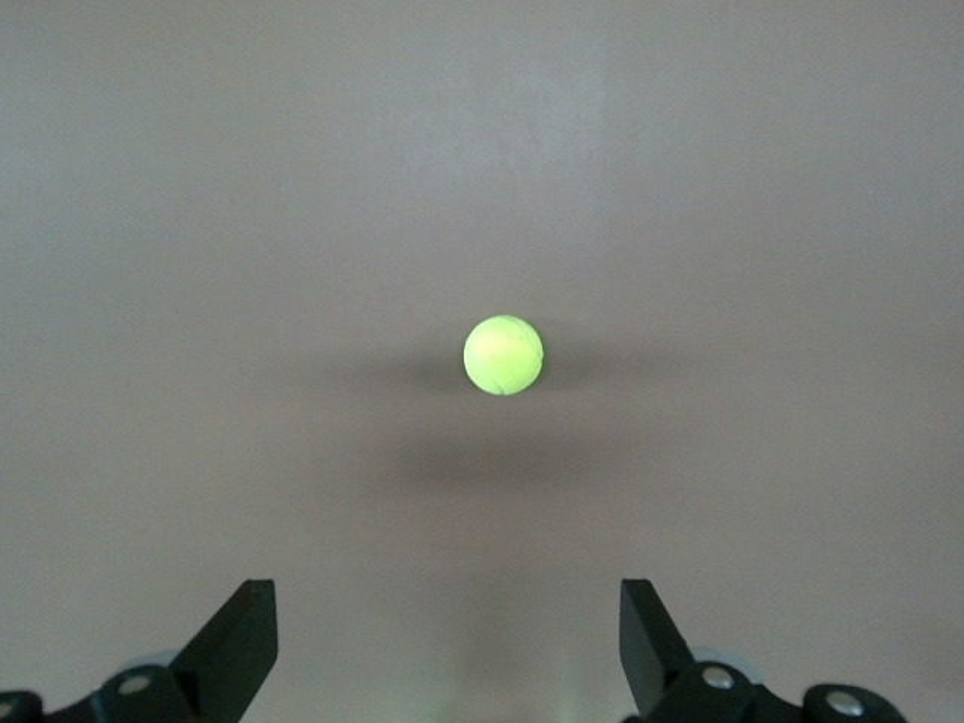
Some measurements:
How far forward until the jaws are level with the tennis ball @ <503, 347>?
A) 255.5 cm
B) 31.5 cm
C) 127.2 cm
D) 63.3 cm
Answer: B
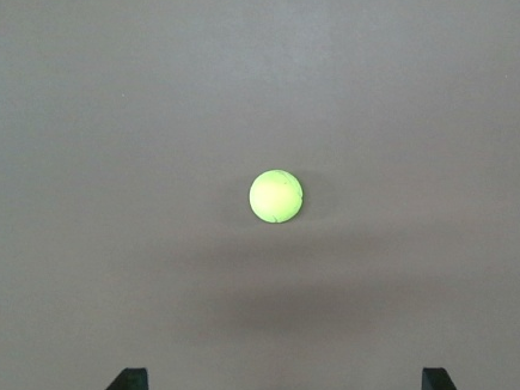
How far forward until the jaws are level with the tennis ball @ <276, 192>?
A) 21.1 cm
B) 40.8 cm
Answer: B
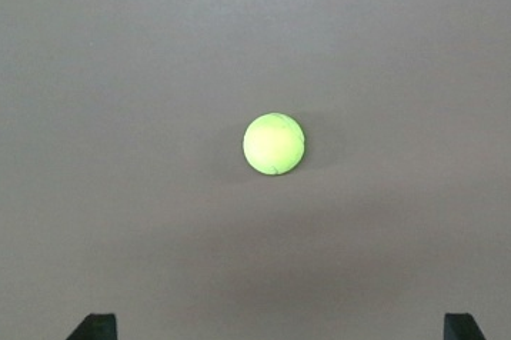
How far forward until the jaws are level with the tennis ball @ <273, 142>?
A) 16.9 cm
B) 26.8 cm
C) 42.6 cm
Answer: C
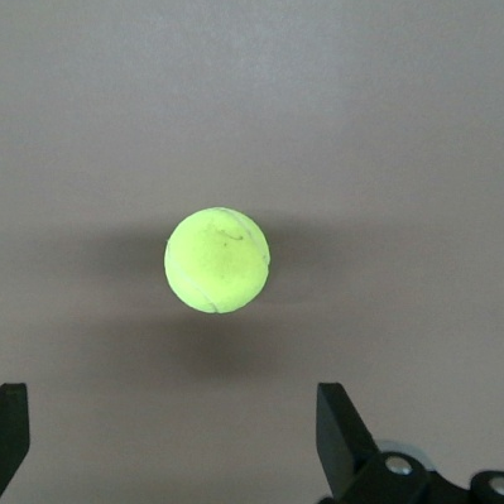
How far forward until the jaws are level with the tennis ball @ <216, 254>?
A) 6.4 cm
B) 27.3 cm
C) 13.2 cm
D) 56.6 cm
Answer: C
